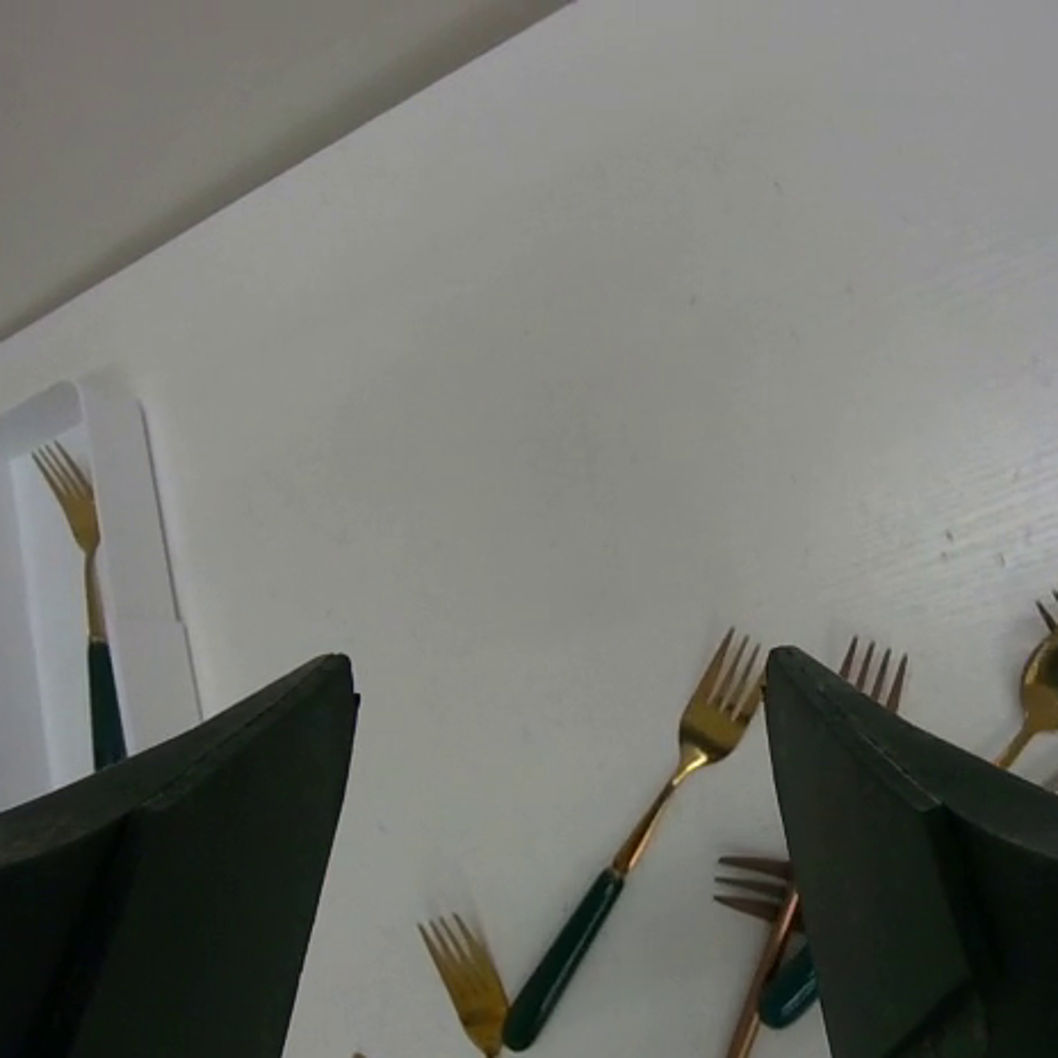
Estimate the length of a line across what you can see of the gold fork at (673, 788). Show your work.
Real span: about 18.4 cm
Edges: (523, 1050), (757, 645)
Span in the image = sqrt((757 - 523)^2 + (1050 - 645)^2) = 468 px
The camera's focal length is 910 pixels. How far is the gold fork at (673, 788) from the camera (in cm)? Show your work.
Distance = focal length * real span / span in the image = 910 * 18.4 / 468 = 35.8 cm
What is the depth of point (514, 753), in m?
0.374
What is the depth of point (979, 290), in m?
0.328
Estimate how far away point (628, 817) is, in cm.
35.2
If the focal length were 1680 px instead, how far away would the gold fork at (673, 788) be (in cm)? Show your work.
Distance = focal length * real span / span in the image = 1680 * 18.4 / 468 = 66.1 cm
